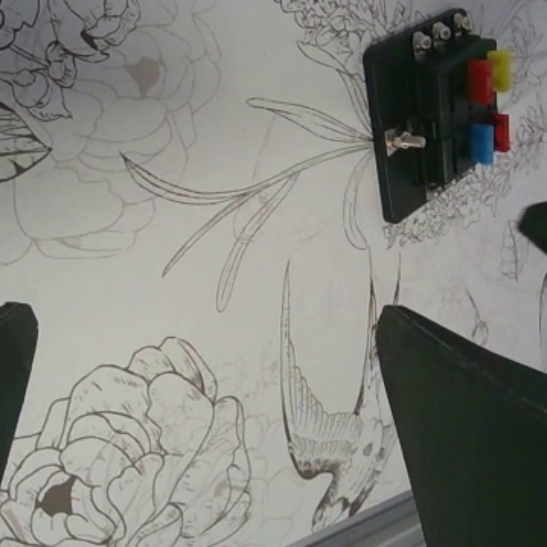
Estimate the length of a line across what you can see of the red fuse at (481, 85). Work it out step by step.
Physical span ≈ 1.9 cm
Opposite edges: (481, 60), (481, 104)
Span in pixels = 104 - 60 = 44 px
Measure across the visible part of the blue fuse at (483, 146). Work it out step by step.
Physical span ≈ 1.9 cm
Opposite edges: (483, 124), (483, 163)
Span in pixels = 163 - 124 = 39 px
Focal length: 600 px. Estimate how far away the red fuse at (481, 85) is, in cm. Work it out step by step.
Distance from the camera = focal length * physical span / span in pixels = 600 * 1.9 / 44 = 25.9 cm
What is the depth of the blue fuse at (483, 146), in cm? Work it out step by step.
Distance from the camera = focal length * physical span / span in pixels = 600 * 1.9 / 39 = 29.2 cm
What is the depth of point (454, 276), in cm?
34.3
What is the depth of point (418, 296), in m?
0.33
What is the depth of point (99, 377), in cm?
21.5
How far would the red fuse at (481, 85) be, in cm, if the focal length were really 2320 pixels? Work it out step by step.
Distance from the camera = focal length * physical span / span in pixels = 2320 * 1.9 / 44 = 100.2 cm
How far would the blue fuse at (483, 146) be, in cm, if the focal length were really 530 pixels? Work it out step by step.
Distance from the camera = focal length * physical span / span in pixels = 530 * 1.9 / 39 = 25.8 cm
